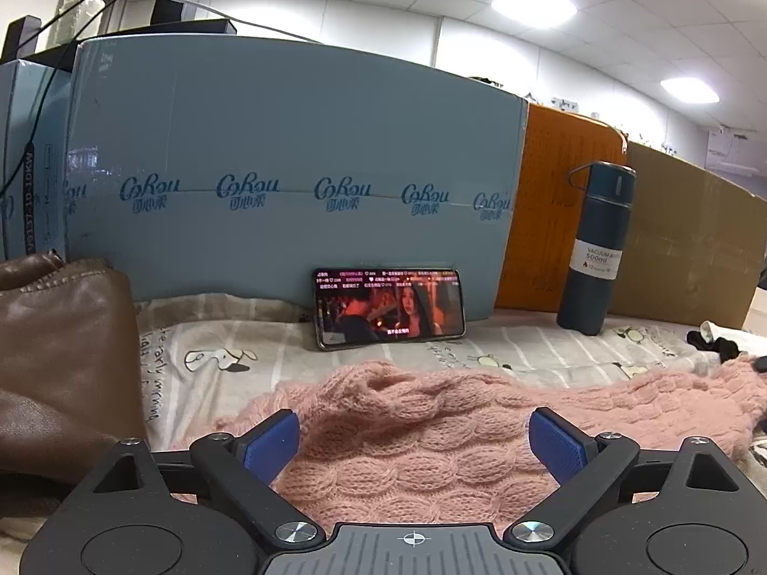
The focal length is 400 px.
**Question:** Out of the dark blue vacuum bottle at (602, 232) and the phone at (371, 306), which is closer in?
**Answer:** the phone

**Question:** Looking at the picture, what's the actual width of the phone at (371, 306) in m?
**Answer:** 0.070 meters

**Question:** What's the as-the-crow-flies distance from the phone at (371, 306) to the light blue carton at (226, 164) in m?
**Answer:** 0.185 meters

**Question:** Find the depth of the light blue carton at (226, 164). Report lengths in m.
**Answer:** 0.290 meters

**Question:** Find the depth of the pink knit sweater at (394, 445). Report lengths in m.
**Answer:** 0.178 meters

